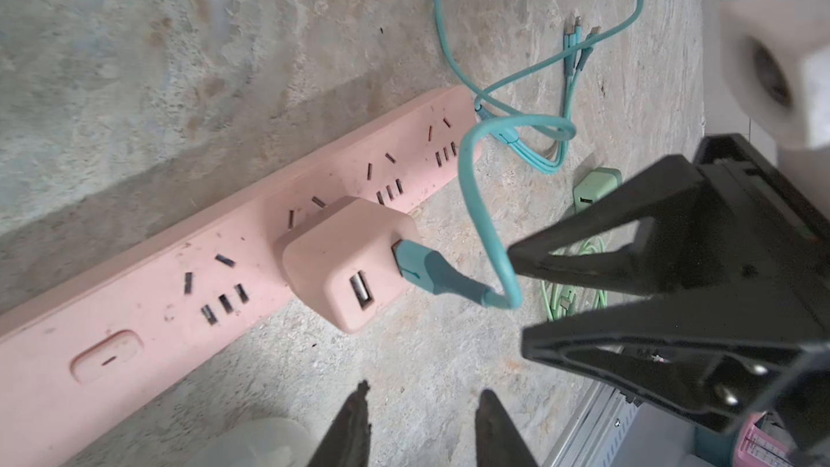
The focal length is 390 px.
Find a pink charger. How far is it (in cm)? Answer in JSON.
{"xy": [342, 262], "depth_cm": 12.9}
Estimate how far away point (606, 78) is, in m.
0.380
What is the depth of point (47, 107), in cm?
12.7
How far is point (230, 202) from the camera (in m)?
0.153
